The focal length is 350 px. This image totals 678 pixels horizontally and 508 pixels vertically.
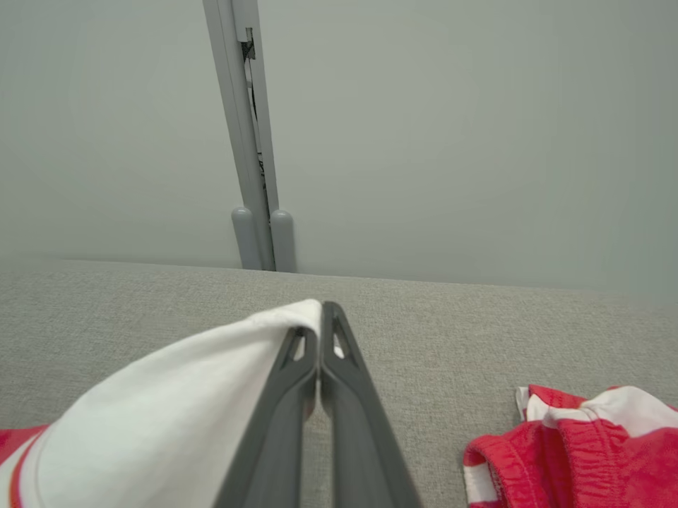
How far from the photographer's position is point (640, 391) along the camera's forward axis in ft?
0.572

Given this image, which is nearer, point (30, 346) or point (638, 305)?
point (30, 346)

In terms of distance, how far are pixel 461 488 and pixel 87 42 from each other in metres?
0.641

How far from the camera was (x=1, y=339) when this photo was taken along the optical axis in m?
0.230

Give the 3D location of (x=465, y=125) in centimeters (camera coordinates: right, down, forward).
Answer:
(17.4, -17.7, 51.2)

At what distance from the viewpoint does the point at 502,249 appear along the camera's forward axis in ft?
2.125

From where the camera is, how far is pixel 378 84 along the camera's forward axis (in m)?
0.482

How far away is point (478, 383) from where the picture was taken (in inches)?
8.89

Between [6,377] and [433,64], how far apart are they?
0.535 metres

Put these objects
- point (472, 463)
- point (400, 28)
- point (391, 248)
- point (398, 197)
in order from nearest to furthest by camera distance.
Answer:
point (472, 463) < point (400, 28) < point (398, 197) < point (391, 248)

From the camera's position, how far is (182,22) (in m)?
0.444

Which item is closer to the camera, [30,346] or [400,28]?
[30,346]

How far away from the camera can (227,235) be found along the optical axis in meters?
0.663

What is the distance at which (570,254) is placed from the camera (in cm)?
64.7

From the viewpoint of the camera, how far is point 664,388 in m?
0.233

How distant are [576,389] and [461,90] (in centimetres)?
39.4

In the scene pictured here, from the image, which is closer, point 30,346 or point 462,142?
point 30,346

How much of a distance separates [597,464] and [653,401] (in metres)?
0.058

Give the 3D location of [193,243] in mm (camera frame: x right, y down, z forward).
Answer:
(-292, -22, 678)

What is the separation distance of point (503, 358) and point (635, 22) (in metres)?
0.447

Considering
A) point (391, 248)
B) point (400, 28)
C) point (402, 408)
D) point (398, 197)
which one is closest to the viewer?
point (402, 408)

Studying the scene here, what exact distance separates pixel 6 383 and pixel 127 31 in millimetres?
456

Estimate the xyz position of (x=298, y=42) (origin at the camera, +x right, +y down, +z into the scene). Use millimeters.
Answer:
(-52, -265, 452)
